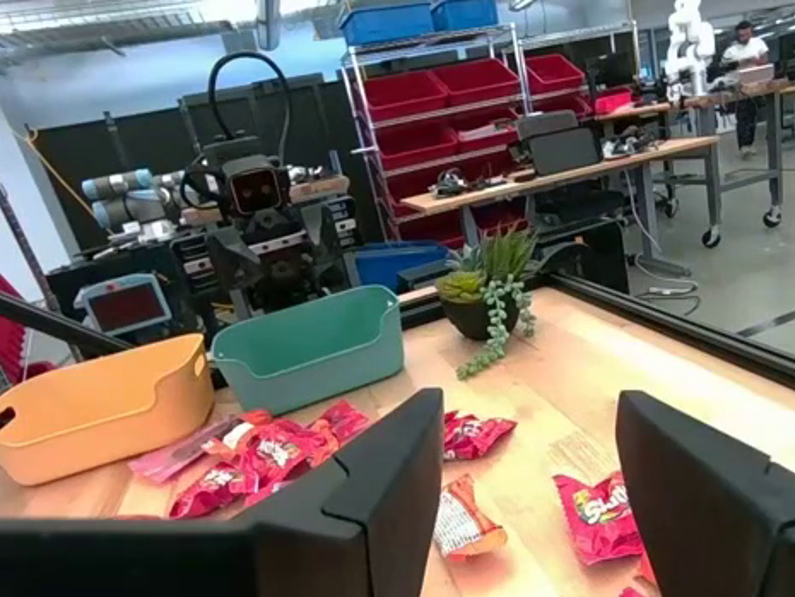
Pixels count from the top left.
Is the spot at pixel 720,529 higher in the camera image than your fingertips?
No.
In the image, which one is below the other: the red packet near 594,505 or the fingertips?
The red packet near 594,505 appears below the fingertips in the image.
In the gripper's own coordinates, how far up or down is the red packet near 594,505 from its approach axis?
Seen from the wrist camera, the red packet near 594,505 sits off the gripper axis vertically, at 17.2 cm down.
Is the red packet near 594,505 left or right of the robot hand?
The red packet near 594,505 is positioned to the gripper's right.
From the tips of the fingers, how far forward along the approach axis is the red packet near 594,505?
Measured along the approach axis, the fingertips are short of the red packet near 594,505 by 17.7 cm.
